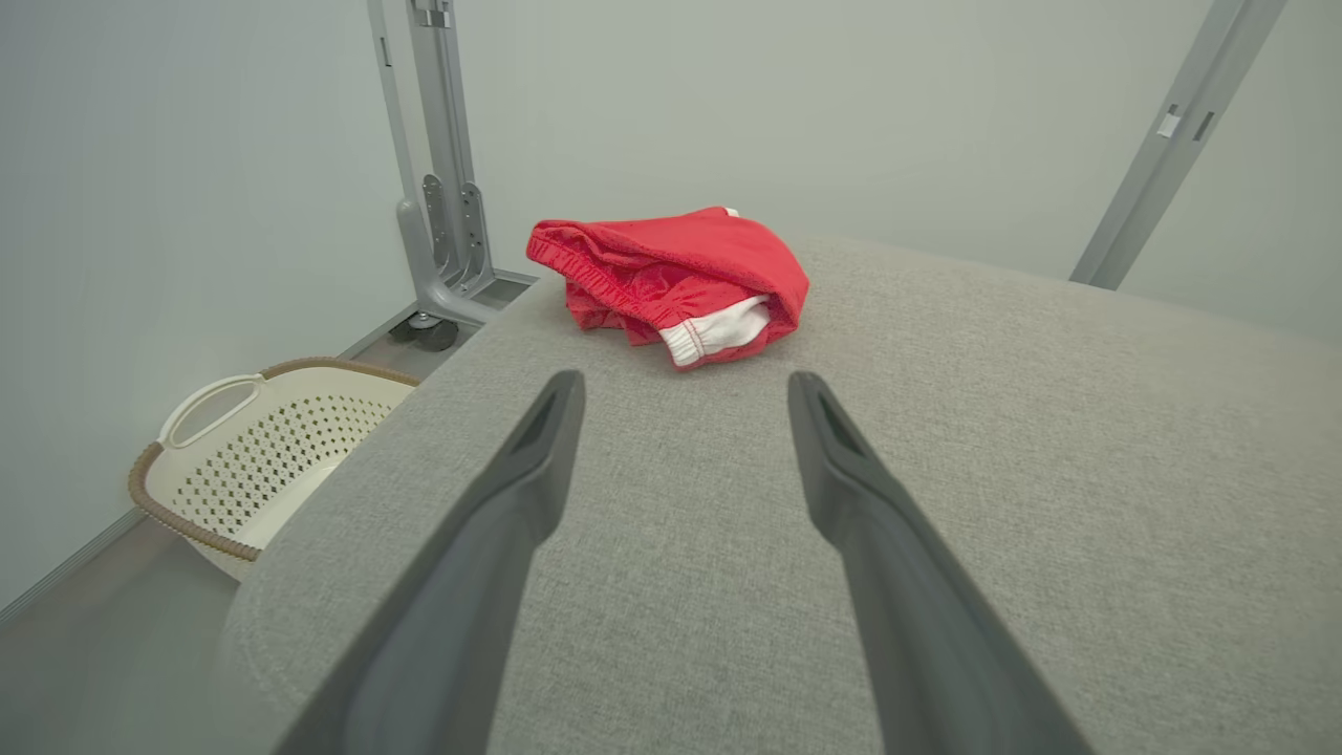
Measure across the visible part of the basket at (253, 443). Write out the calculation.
Real size ≈ 23.2 cm
Edges: (174, 531), (332, 358)
Size in the image = √((332 − 174)² + (531 − 358)²) = 234 px
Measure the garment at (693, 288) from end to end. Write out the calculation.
Real size ≈ 14.8 cm
Edges: (567, 299), (807, 279)
Size in the image = √((807 − 567)² + (299 − 279)²) = 241 px
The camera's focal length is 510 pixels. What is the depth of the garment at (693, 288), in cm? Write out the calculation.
Distance = focal length × real size ÷ size in the image = 510 × 14.8 ÷ 241 = 31.3 cm
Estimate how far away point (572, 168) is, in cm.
82.2
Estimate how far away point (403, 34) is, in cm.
69.7
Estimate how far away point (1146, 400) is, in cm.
29.6
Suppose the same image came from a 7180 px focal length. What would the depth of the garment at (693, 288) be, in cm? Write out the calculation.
Distance = focal length × real size ÷ size in the image = 7180 × 14.8 ÷ 241 = 440.9 cm
